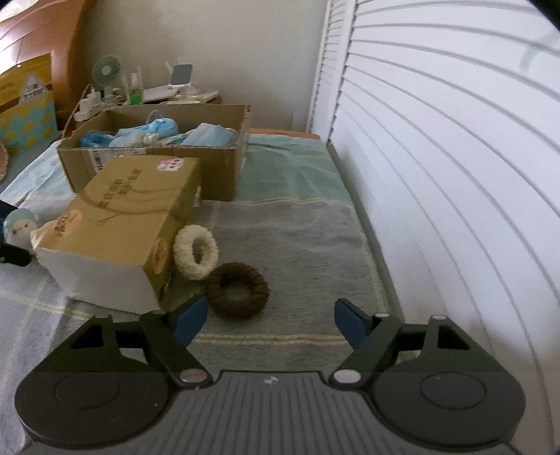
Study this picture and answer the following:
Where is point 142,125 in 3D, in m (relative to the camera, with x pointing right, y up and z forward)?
(-0.183, 0.163, 0.312)

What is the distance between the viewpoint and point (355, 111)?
0.337m

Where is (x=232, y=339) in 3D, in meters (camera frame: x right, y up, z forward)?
(-0.026, -0.066, 0.163)

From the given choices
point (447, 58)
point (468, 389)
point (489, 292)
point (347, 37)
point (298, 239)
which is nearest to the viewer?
point (468, 389)

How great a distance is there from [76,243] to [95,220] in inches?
0.86

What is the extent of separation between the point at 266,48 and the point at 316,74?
204 mm

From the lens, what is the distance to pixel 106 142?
0.900 feet

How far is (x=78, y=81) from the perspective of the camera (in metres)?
0.615

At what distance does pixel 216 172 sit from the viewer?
245 mm

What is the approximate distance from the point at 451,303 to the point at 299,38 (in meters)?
0.941

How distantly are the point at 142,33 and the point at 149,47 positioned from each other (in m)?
0.072

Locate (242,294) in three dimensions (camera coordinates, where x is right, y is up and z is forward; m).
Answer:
(-0.022, -0.040, 0.187)

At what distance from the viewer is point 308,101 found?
862 mm

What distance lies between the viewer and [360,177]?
0.320 m

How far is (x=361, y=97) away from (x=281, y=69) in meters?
0.643

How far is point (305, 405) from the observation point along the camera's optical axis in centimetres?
4.5

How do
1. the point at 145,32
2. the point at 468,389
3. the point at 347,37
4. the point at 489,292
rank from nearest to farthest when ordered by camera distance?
the point at 468,389, the point at 489,292, the point at 347,37, the point at 145,32

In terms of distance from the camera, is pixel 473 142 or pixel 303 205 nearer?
pixel 473 142

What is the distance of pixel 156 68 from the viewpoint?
75.3 cm

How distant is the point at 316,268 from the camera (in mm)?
210

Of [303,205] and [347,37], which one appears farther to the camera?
[347,37]

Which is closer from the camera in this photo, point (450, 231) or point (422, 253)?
point (450, 231)

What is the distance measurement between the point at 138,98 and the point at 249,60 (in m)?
0.408
